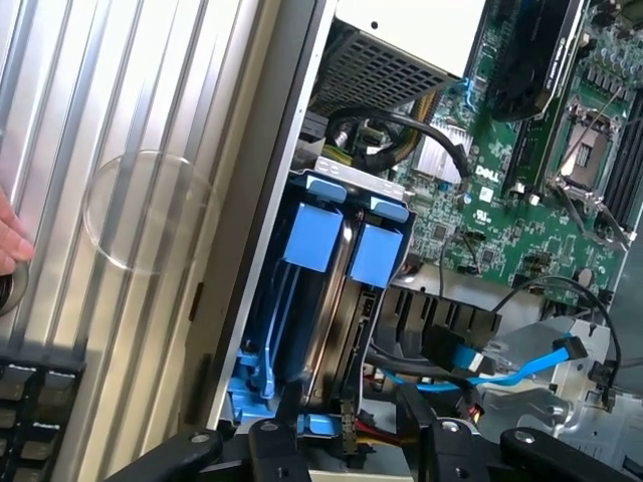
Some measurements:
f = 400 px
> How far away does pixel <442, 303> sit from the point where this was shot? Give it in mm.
Approximately 271 millimetres.
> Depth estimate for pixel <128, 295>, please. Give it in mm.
304 millimetres or so.
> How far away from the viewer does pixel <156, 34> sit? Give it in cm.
About 28.8 centimetres.
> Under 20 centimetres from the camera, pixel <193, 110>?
No
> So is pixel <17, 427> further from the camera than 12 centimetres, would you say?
Yes
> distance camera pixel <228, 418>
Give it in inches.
I'd estimate 6.8 inches.
